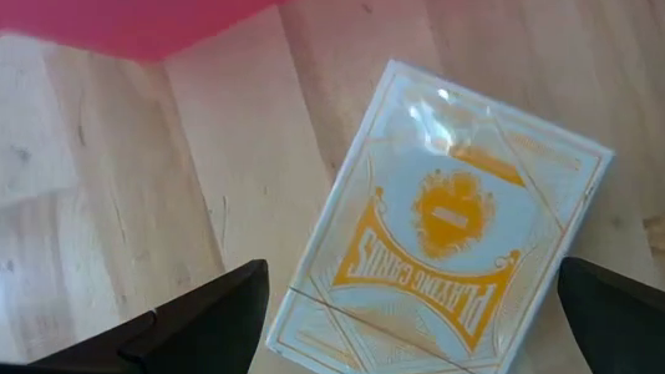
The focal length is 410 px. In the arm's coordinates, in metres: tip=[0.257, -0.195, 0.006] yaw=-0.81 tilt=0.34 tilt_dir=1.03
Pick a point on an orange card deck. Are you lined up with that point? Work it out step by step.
Orange card deck: at (441, 226)
Spot straight below the gripper: (417, 269)
Error right in the picture ≈ 0.007 m
Error up in the picture ≈ 0.012 m
Picture right, in the arm's axes = (cos(yaw), sin(yaw)) = (cos(-0.81), sin(-0.81)) = (0.689, -0.724)
Picture up, in the arm's axes = (-sin(yaw), cos(yaw)) = (0.724, 0.689)
Move = error right × picture right + error up × picture up = 0.007 × (0.689, -0.724) + 0.012 × (0.724, 0.689) = (0.014, 0.003) m
New position = tip + move = (0.257, -0.195) + (0.014, 0.003) = (0.271, -0.192) m
Length of the move = √(0.014² + 0.003²) = 0.014 m
Lined up (within 0.02 m)? 0.014 < 0.02, so yes
